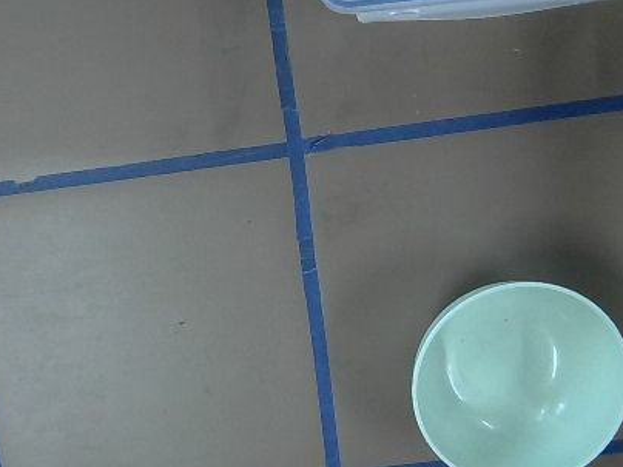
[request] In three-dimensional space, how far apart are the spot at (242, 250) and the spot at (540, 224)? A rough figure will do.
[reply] 20 cm
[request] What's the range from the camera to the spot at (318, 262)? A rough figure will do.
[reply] 49 cm
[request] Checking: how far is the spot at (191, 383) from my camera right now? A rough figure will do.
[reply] 50 cm
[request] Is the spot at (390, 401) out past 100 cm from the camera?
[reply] no
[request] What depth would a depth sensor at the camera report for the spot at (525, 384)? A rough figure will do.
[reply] 50 cm
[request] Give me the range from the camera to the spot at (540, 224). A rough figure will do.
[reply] 49 cm
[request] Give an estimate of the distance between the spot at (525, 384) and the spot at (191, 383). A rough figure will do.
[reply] 23 cm
